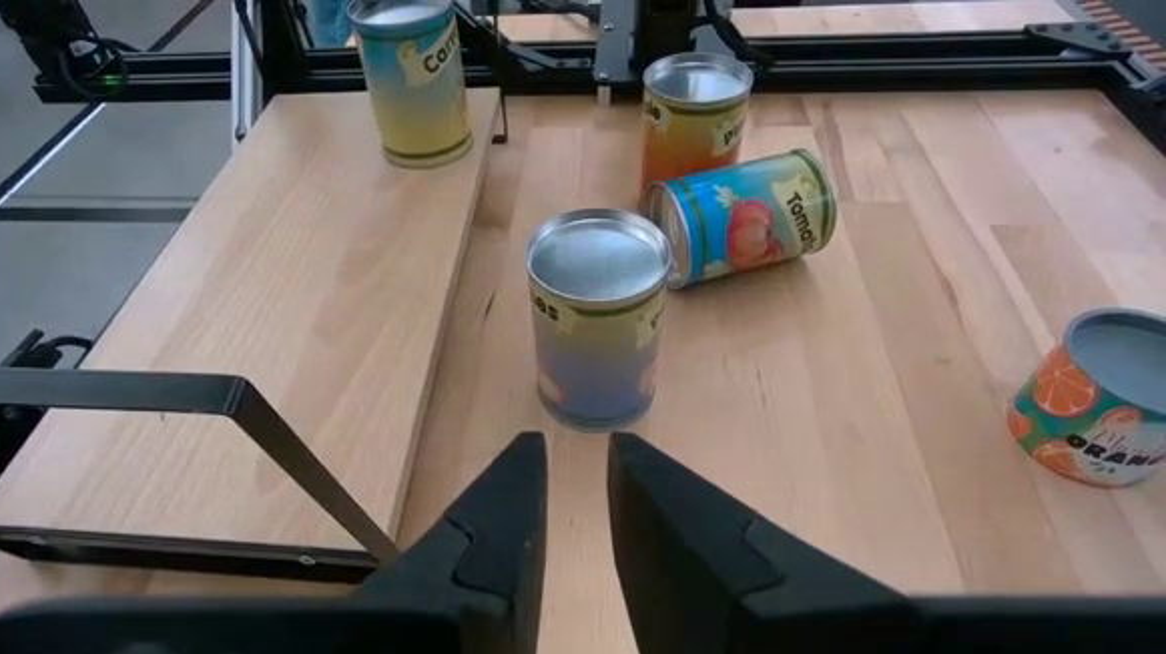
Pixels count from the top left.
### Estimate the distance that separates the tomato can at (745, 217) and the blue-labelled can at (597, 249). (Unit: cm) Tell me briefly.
Roughly 12.4 cm in a straight line.

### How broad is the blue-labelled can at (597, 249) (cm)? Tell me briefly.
Around 5.8 cm across.

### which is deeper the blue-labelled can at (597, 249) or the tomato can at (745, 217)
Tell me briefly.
The tomato can is the farther one.

